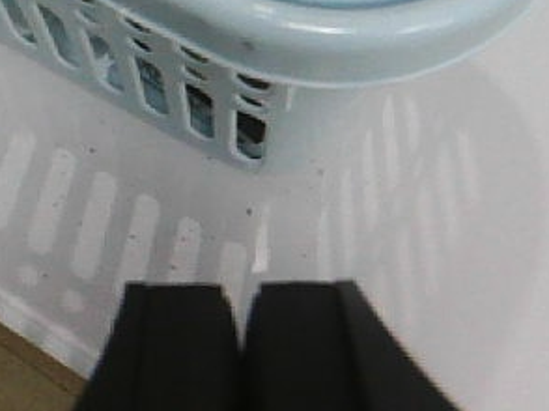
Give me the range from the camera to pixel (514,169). 14.9 inches.
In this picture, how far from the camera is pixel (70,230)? 14.0 inches.
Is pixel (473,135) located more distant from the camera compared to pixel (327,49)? Yes.
